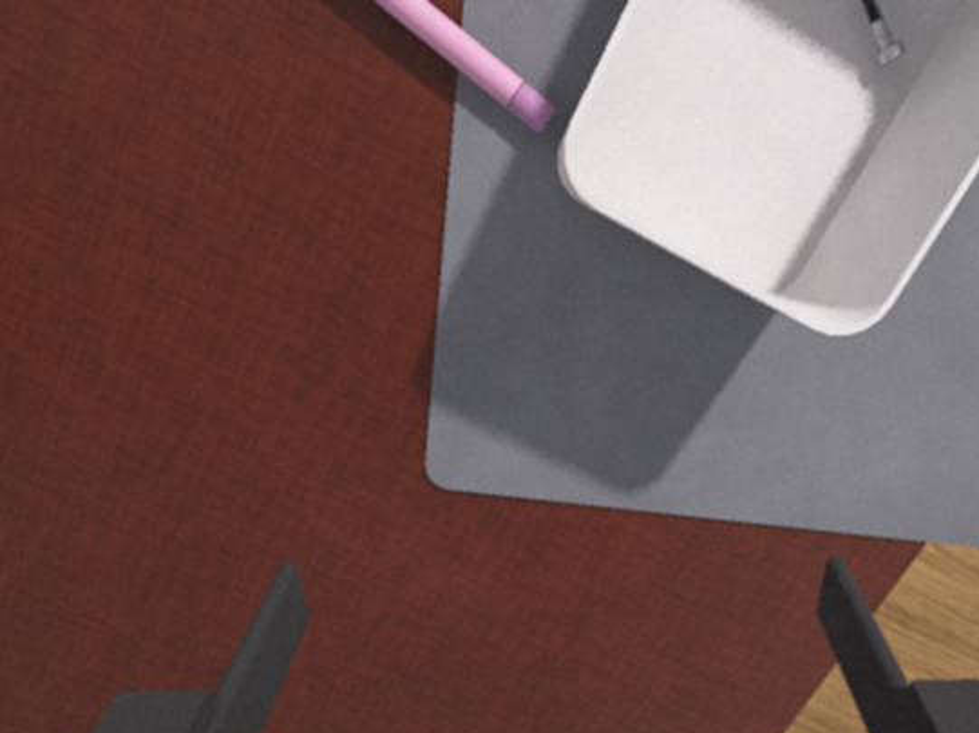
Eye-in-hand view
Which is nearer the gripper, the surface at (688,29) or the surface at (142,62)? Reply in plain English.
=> The surface at (688,29) is nearest.
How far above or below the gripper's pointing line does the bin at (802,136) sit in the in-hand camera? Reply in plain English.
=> Target offset 0.067 m up.
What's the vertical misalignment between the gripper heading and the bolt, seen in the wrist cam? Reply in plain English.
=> Should be 0.099 m up.
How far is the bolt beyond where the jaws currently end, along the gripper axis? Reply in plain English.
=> Something like 0.168 m.
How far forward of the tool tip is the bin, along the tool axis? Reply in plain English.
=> It's 0.168 m.
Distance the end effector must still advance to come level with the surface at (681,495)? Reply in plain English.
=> Roughly 0.144 m ahead of the tips.
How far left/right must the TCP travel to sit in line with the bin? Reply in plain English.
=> 0.087 m to the right to line up with the bin.
